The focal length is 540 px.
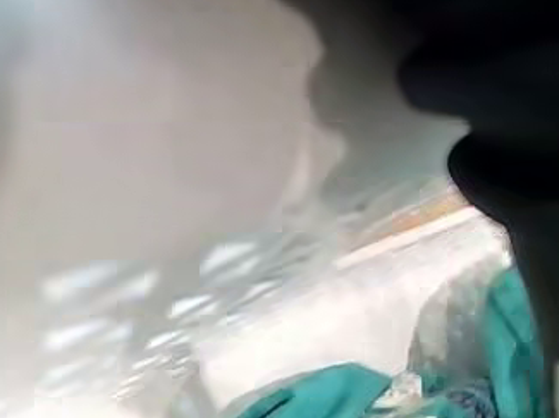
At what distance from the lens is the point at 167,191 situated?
110mm

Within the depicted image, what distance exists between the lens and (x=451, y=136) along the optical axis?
0.366 feet

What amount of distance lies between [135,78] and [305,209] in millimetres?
46

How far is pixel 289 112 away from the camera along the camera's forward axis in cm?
9.8

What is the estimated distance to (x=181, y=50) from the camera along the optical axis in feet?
0.30

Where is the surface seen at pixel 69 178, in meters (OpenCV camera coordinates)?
(-0.040, -0.006, 0.104)

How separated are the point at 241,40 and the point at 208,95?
0.042 feet

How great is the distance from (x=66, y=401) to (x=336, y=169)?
106 millimetres

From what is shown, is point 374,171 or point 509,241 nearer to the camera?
point 509,241

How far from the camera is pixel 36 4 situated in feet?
0.23

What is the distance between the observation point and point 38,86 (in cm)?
9.4

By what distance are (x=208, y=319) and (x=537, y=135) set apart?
0.400 ft

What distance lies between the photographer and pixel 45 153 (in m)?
0.10

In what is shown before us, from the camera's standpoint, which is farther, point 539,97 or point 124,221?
point 124,221

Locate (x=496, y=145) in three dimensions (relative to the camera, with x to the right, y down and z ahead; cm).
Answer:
(2.6, -0.7, 6.3)

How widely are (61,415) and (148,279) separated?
5.8 cm

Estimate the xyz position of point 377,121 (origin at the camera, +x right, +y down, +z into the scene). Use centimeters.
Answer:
(1.9, -1.6, 10.2)

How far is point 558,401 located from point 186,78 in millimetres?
77

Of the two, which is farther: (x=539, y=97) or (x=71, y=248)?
(x=71, y=248)

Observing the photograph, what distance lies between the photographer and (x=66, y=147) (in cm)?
10.0

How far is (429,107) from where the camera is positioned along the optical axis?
0.07 m
